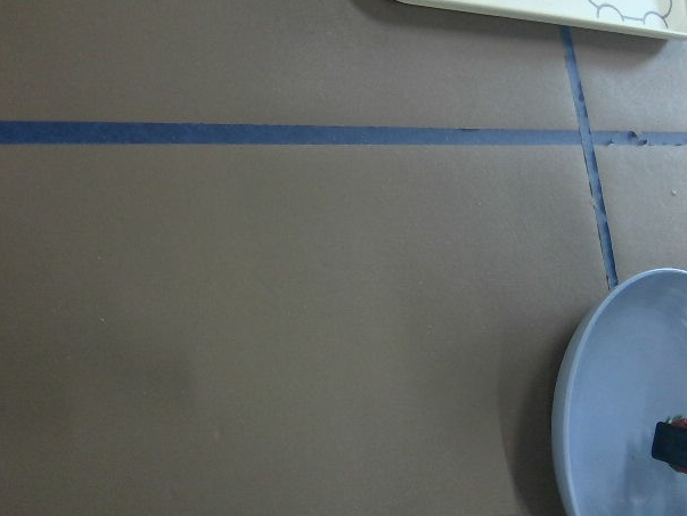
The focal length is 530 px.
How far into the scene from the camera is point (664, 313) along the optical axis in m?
0.348

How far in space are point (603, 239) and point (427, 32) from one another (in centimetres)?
17.4

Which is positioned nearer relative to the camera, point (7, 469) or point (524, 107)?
point (7, 469)

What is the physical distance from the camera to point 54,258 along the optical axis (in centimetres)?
21.6

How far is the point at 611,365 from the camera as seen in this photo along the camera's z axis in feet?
1.069

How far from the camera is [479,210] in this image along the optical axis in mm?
307

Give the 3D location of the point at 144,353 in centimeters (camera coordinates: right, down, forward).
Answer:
(-8.5, 4.1, 22.5)

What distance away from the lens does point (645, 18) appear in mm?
391

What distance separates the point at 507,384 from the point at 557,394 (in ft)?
0.088

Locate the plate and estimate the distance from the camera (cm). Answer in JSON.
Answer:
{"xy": [629, 400], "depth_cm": 32.9}

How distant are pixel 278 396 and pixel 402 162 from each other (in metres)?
0.140

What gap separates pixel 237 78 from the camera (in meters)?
0.258

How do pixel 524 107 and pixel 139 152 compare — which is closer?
pixel 139 152

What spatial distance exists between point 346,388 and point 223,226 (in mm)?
99

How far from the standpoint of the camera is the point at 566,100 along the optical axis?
34.8cm

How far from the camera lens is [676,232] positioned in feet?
1.233

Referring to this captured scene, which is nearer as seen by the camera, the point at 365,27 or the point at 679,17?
the point at 365,27

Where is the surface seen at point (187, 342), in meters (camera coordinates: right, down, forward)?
(-0.069, 0.037, 0.233)
